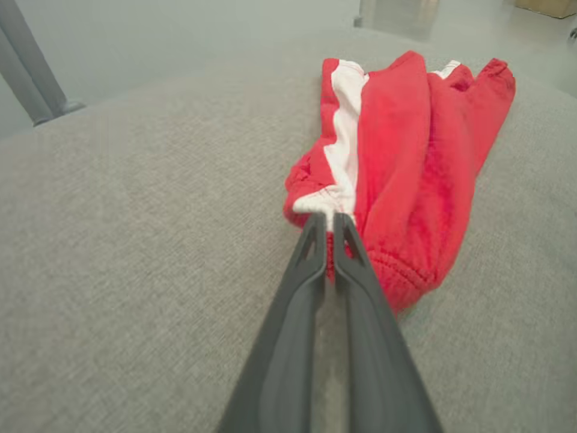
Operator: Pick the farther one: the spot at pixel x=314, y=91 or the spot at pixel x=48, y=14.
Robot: I'd go with the spot at pixel x=48, y=14.
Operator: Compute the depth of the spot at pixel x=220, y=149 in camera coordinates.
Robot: 9.6 inches, roughly.
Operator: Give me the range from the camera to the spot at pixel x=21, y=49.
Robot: Looks like 19.1 inches.
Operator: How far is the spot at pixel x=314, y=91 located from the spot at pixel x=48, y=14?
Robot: Roughly 19.3 inches in a straight line.
